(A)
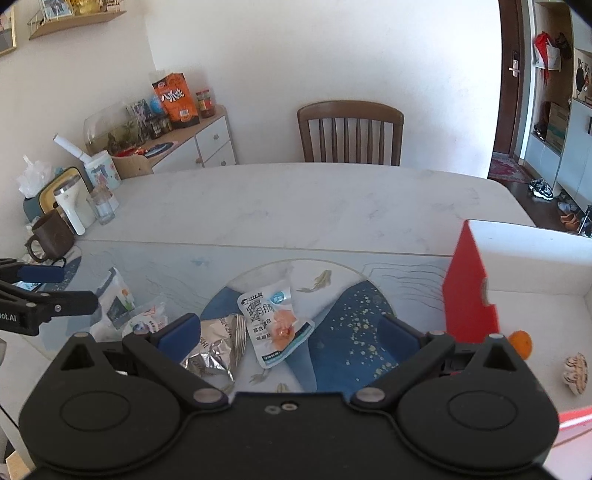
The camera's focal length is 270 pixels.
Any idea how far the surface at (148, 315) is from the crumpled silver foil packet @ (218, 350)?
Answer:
10.3 cm
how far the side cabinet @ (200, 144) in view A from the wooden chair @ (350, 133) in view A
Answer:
64.3 cm
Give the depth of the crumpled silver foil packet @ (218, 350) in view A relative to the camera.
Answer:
25.9 cm
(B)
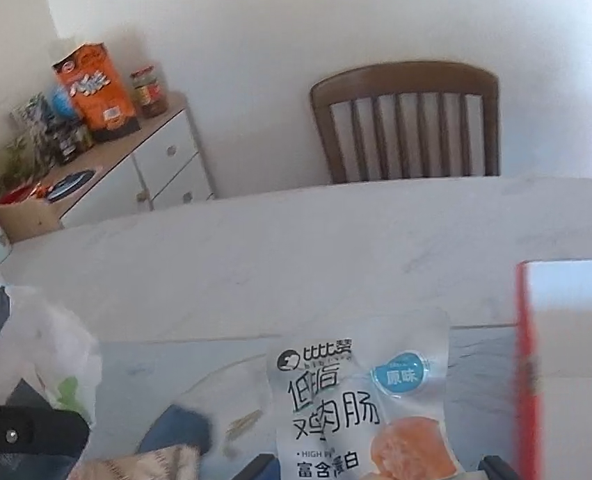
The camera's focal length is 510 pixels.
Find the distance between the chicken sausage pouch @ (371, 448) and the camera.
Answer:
12.9 cm
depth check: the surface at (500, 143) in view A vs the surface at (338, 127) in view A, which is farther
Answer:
the surface at (500, 143) in view A
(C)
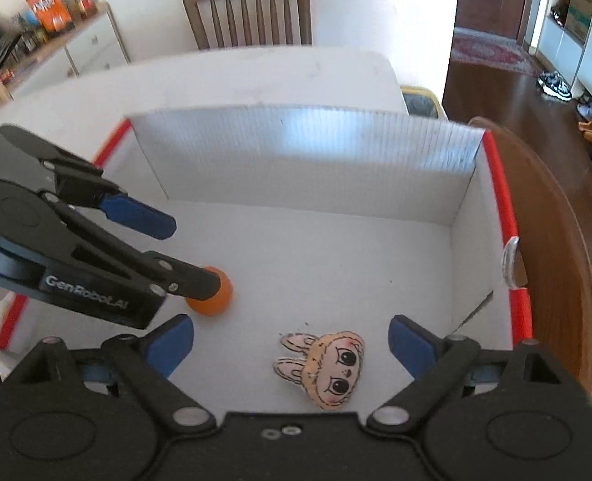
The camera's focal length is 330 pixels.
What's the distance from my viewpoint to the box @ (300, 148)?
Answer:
24.2 cm
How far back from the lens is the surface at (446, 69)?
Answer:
107.0 cm
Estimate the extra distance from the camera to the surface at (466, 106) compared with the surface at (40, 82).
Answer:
84.8 cm
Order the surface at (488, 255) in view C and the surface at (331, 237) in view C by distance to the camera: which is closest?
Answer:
the surface at (488, 255) in view C
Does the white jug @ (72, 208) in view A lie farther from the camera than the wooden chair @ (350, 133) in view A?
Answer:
no
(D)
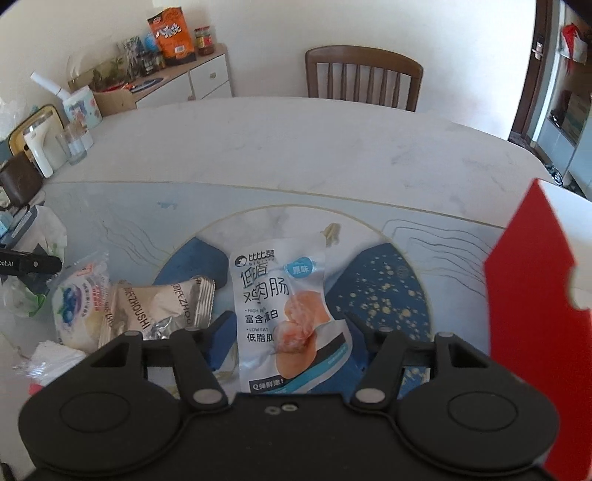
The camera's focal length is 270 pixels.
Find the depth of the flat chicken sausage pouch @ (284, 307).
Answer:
13.9 cm
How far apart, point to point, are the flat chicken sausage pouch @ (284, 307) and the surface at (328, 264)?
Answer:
10.7 cm
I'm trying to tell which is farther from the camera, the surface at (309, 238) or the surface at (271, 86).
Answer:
the surface at (271, 86)
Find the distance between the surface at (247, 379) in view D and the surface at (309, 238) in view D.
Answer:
8.5 cm
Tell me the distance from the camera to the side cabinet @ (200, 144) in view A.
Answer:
102.2 cm
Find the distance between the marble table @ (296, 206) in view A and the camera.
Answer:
50.2 cm
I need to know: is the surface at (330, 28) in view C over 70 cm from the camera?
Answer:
yes
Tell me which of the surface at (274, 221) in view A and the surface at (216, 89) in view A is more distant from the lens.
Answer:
the surface at (216, 89) in view A
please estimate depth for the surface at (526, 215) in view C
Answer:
27.7 cm
